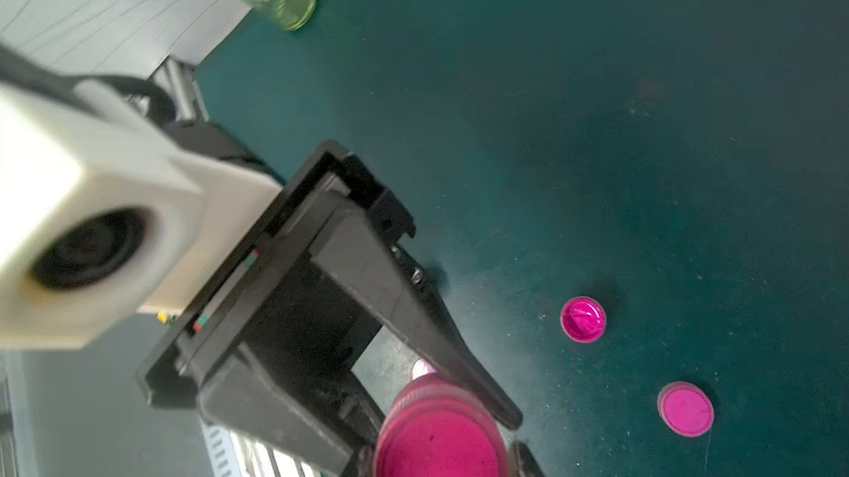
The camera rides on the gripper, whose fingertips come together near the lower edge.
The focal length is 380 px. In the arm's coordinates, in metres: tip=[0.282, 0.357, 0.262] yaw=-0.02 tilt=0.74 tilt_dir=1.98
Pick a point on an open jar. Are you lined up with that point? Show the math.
Open jar: at (582, 318)
Going straight down, the gripper lands at: (434, 467)
Error right in the image ≈ 0.035 m
Error up in the image ≈ 0.041 m
Image right, in the arm's axes = (cos(yaw), sin(yaw)) = (cos(-0.02), sin(-0.02)) = (1.000, -0.020)
Image up, in the arm's axes = (-sin(yaw), cos(yaw)) = (0.020, 1.000)
Move = error right × image right + error up × image up = 0.035 × (1.000, -0.020) + 0.041 × (0.020, 1.000) = (0.036, 0.040) m
Goal = tip + move = (0.282, 0.357) + (0.036, 0.040) = (0.318, 0.397) m
Distance to move = √(0.036² + 0.040²) = 0.054 m
Lined up (within 0.02 m)? 0.054 ≥ 0.02, so no
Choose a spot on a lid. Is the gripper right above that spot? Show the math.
Lid: at (686, 409)
Going straight down, the gripper lands at: (434, 467)
Error right in the image ≈ 0.101 m
Error up in the image ≈ -0.020 m (measured in the arm's xy plane; from this camera angle, the point appears above the landing spot)
Image right, in the arm's axes = (cos(yaw), sin(yaw)) = (cos(-0.02), sin(-0.02)) = (1.000, -0.020)
Image up, in the arm's axes = (-sin(yaw), cos(yaw)) = (0.020, 1.000)
Move = error right × image right + error up × image up = 0.101 × (1.000, -0.020) + (-0.020) × (0.020, 1.000) = (0.101, -0.022) m
Goal = tip + move = (0.282, 0.357) + (0.101, -0.022) = (0.383, 0.335) m
Distance to move = √(0.101² + (-0.022)²) = 0.103 m
Lined up (within 0.02 m)? 0.103 ≥ 0.02, so no
